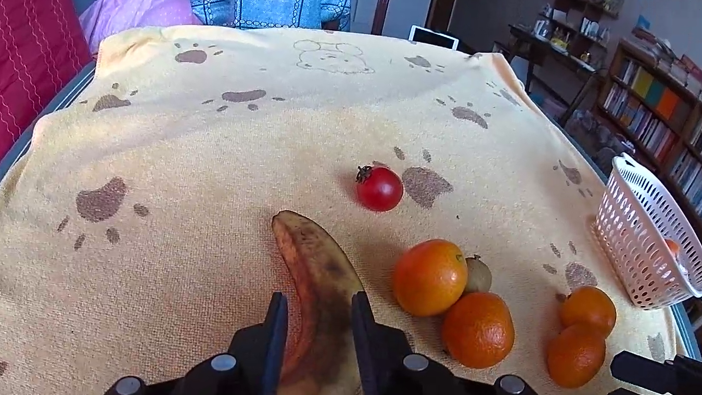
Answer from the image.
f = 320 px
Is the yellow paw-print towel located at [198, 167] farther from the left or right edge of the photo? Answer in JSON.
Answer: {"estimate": "right"}
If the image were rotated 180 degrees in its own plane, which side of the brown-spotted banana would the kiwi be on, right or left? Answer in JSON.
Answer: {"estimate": "left"}
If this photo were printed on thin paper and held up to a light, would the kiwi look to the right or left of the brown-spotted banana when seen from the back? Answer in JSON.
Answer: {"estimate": "left"}
